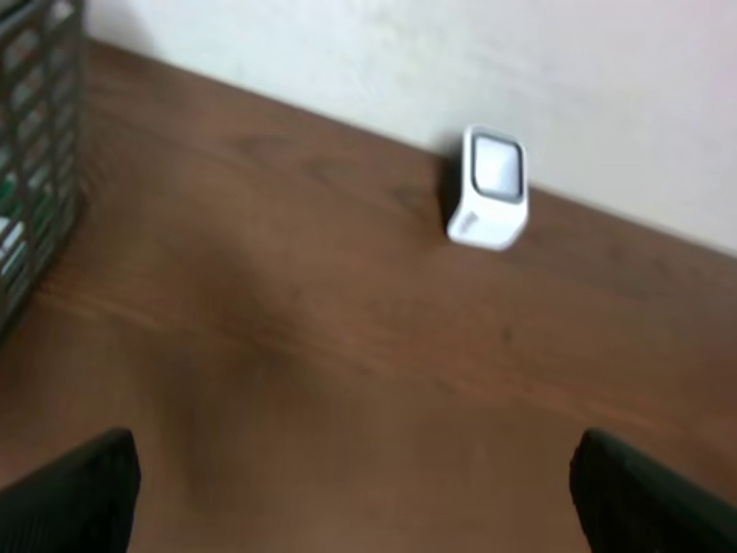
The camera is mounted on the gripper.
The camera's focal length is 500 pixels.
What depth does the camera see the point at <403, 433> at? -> 45.1 cm
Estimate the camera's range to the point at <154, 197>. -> 49.1 cm
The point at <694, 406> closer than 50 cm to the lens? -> nope
